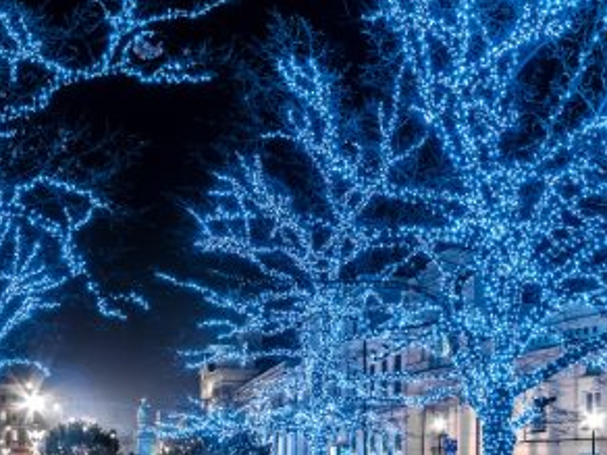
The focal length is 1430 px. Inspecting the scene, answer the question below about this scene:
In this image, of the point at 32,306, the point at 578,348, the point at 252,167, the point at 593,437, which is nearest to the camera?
the point at 578,348

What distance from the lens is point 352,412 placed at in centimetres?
4202

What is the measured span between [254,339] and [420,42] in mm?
24391

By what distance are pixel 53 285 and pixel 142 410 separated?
24650 millimetres

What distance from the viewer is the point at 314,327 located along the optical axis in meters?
42.2

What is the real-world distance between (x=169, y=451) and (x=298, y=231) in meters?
47.0

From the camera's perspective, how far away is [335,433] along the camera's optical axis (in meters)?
44.8

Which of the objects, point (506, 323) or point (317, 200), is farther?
point (317, 200)

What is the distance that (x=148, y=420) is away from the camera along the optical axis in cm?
6373

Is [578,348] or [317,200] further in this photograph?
[317,200]

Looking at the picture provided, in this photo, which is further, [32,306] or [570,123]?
[32,306]

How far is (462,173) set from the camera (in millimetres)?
26159

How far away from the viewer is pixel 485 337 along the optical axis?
1049 inches

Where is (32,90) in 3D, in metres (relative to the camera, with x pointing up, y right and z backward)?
(2.24, -4.43, -23.08)

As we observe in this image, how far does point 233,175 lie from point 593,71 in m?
10.8

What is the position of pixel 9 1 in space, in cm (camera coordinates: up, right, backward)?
(349, -452, -2159)

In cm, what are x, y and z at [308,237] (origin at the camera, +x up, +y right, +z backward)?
(-26, 12, -3716)

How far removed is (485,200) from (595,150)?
226 cm

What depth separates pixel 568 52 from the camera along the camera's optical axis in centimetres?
2618

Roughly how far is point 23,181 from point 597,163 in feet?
34.1

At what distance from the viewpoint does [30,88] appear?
23.7 metres

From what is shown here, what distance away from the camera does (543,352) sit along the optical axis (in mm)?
66502

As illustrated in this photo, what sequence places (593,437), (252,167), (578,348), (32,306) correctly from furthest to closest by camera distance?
(593,437) > (32,306) > (252,167) > (578,348)
